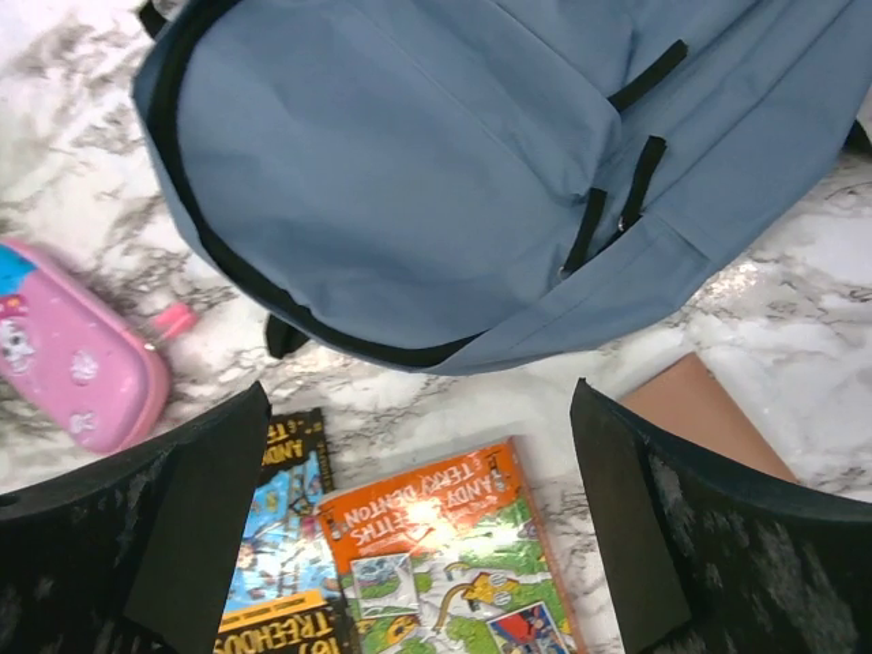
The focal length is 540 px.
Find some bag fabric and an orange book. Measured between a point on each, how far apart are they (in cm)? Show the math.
Bag fabric: pixel (418, 176), depth ≈ 33.9 cm
Orange book: pixel (446, 568), depth ≈ 32.8 cm
Gap in the image plane ≈ 24.5 cm
Depth gap = 33.9 - 32.8 = 1.1 cm
Total distance = √(gap in the image plane² + depth gap²) = √(24.5² + 1.1²) = 24.5 cm
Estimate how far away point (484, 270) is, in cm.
33.0
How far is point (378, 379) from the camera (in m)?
0.371
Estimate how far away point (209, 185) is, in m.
0.336
